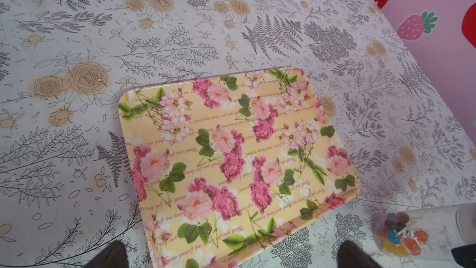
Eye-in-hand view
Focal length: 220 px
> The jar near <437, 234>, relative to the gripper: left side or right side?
right
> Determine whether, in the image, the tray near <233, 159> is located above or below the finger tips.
Above
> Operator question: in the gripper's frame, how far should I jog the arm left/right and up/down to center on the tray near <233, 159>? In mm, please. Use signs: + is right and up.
-1, -77
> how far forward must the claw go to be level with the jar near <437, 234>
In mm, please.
107
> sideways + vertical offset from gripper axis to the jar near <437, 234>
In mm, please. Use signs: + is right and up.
231, -128
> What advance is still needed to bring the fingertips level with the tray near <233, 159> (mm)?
170
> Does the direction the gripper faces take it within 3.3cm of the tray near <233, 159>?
Nope
